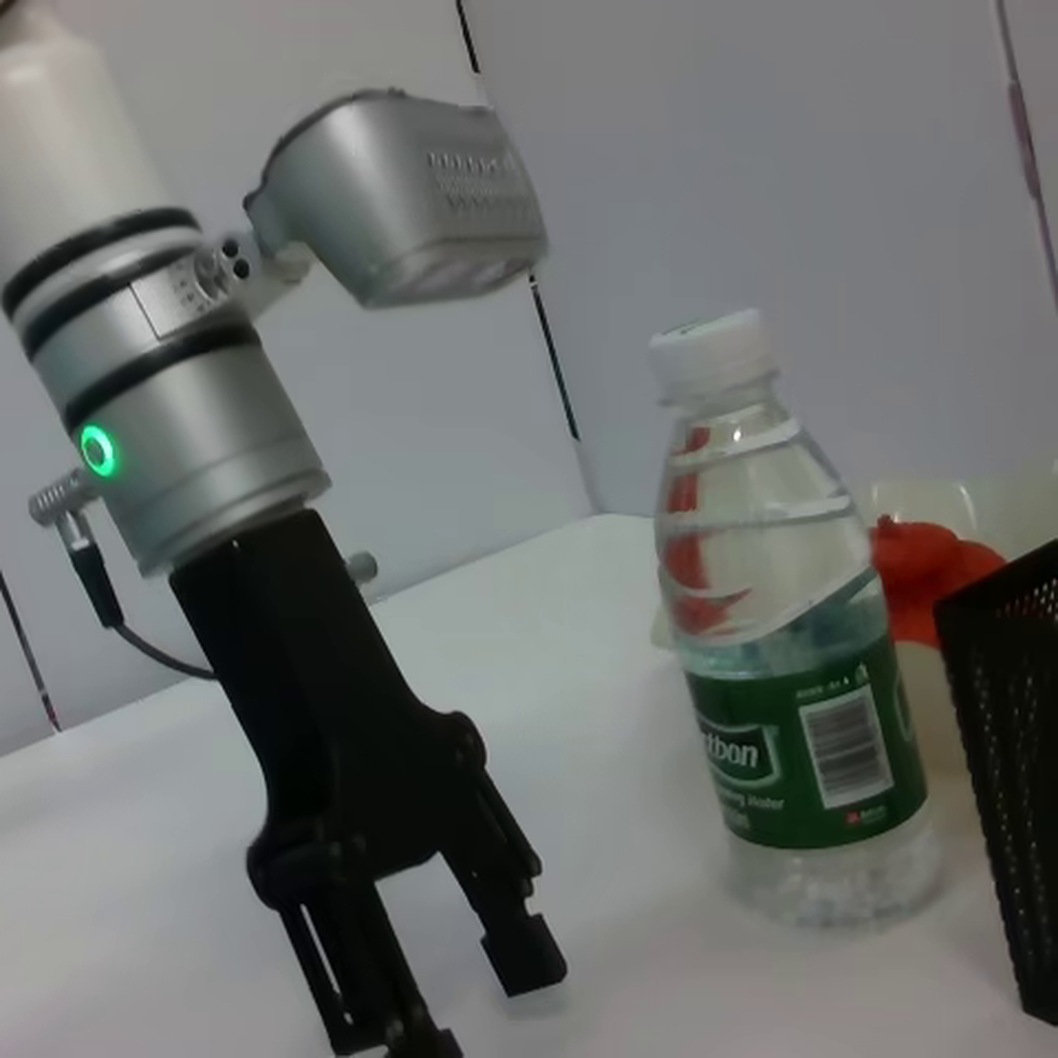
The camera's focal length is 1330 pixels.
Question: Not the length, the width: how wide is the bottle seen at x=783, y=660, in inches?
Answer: Roughly 2.3in.

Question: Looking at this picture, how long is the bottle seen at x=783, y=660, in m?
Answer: Roughly 0.179m.

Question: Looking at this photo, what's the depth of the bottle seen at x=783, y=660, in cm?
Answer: Roughly 37.1cm.

